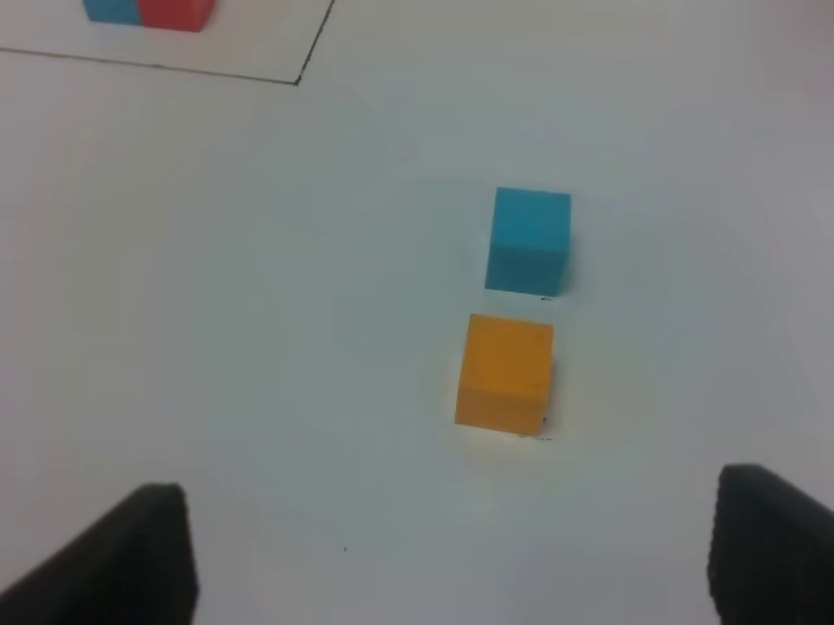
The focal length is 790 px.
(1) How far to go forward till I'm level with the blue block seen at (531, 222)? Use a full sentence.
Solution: Moving straight along its axis, the tool tip reaches the level of the blue block seen at (531, 222) after 28.5 cm.
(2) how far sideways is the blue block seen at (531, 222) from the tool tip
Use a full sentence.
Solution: The lateral shift required before the jaws line up with the blue block seen at (531, 222) is 6.2 cm right.
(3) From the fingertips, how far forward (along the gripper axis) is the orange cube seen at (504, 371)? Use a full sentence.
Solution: Projected onto the approach axis, the distance from the fingertips to the orange cube seen at (504, 371) comes to 21.3 cm.
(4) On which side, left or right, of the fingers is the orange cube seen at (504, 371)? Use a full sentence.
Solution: The orange cube seen at (504, 371) is positioned to the gripper's right.
